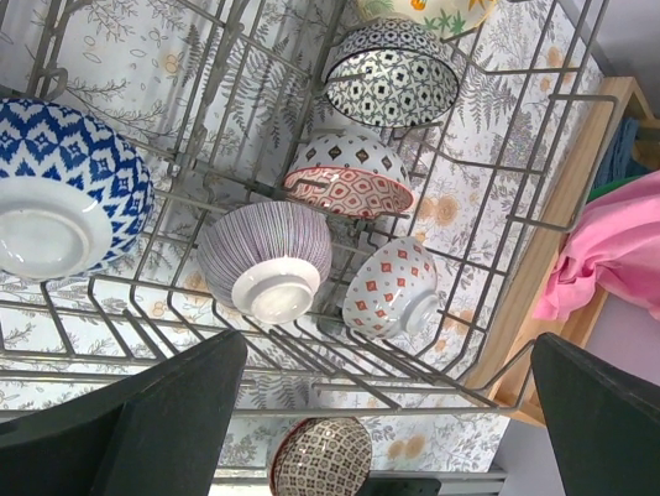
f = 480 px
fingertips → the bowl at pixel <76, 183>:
21.9 centimetres
